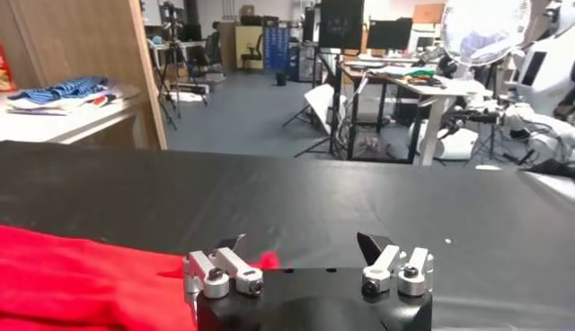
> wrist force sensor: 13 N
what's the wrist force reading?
The wrist force sensor reads 13 N.
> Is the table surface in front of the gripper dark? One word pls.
Yes
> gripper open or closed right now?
The gripper is open, with a clear gap between its two fingers.
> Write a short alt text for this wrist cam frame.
A robot gripper hovers over a black tabletop with red fabric on the left and a cluttered lab behind it.
> How far away from the viewer does the red cloth located at (81, 284) sit? Round it. Tell me briefly.
It's about 0.3 meters away.
> 1 meter — is the spot at (474, 135) closer than that to the camera? Reply YES or NO.
NO.
